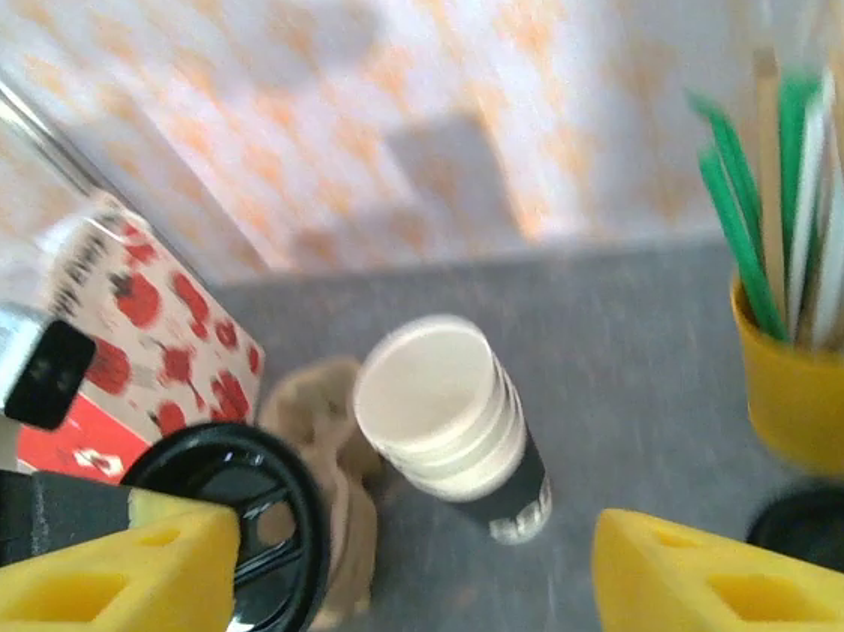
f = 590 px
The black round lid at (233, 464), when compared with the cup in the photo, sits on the left.
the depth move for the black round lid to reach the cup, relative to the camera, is farther
